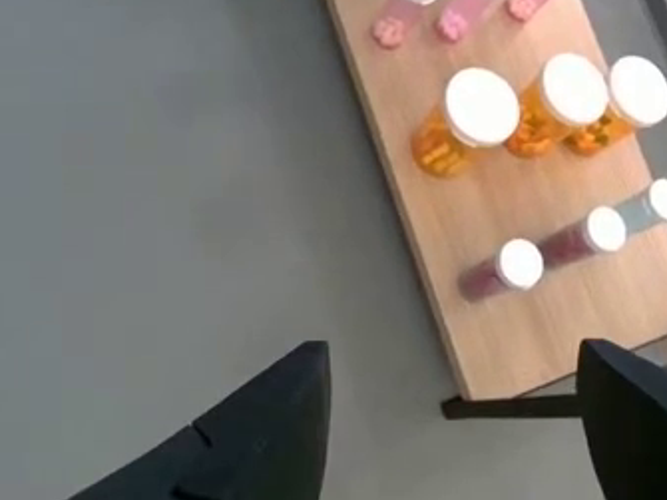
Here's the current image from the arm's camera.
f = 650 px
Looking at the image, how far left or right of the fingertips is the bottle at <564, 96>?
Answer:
82 mm right
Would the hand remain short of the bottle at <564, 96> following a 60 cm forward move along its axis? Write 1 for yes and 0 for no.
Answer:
0
